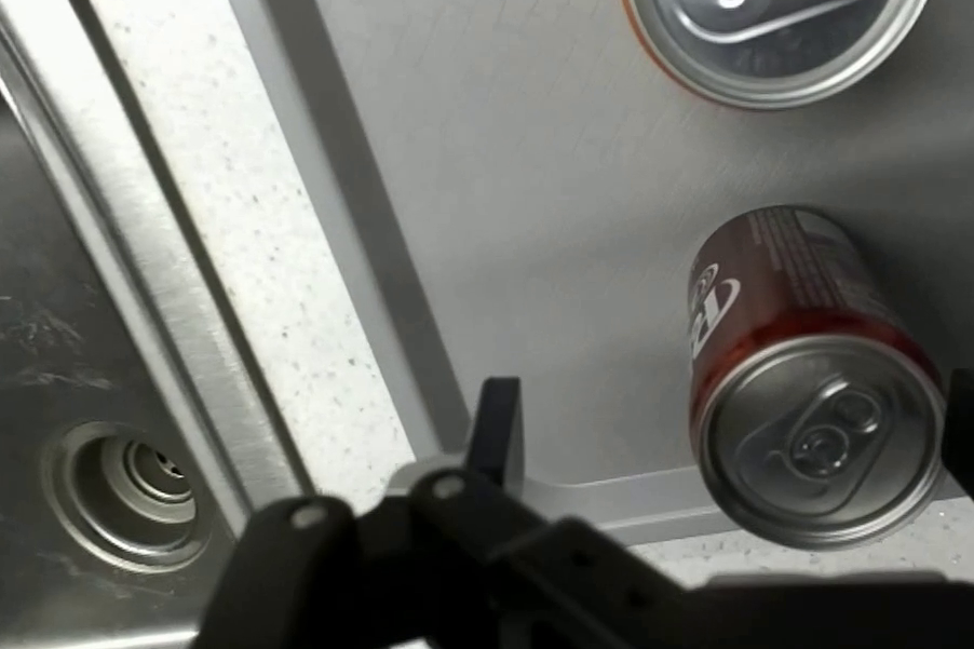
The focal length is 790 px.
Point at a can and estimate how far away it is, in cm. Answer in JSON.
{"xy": [816, 399], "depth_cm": 16.7}
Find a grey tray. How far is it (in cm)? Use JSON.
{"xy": [523, 175], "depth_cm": 26.1}
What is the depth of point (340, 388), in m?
0.305
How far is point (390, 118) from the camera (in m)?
0.259
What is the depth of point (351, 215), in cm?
26.0
